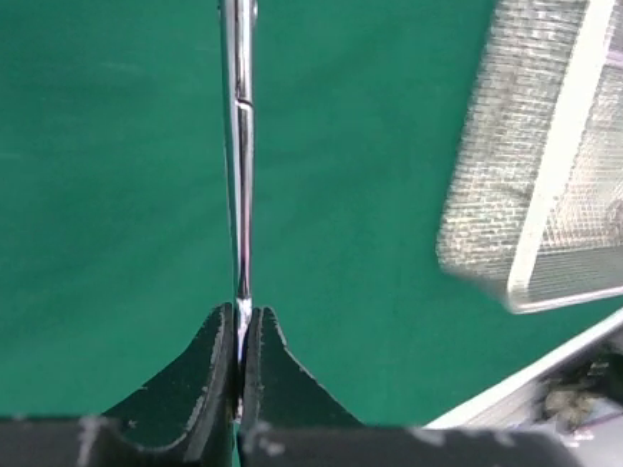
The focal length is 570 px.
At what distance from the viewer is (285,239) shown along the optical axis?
31.7 centimetres

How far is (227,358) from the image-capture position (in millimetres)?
104

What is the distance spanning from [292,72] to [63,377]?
18.8 cm

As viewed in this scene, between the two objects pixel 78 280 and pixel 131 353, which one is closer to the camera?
pixel 78 280

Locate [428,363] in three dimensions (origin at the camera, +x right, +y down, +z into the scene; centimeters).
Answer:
(9.2, 10.3, 45.0)

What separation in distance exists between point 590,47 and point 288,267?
20.2 cm

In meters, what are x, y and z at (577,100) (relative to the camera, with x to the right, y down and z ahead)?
(0.145, -0.072, 0.321)

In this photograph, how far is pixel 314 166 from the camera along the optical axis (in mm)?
312

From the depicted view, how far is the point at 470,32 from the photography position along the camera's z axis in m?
0.350

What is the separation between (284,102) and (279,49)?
2.6 centimetres

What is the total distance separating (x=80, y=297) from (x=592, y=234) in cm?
45.6

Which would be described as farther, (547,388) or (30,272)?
(547,388)

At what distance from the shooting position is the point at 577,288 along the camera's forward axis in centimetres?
42.9

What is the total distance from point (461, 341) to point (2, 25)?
39.2 centimetres

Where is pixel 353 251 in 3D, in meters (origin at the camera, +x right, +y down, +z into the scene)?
(0.025, 0.011, 0.353)

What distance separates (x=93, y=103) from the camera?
9.07 inches

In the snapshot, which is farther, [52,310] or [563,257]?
[563,257]

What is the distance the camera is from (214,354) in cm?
10.4

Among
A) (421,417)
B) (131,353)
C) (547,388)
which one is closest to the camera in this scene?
(131,353)

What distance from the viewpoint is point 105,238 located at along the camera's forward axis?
0.828 ft

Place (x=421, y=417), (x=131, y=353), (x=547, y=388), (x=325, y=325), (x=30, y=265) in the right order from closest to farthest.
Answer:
1. (x=30, y=265)
2. (x=131, y=353)
3. (x=325, y=325)
4. (x=421, y=417)
5. (x=547, y=388)

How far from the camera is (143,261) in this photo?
26.8 centimetres
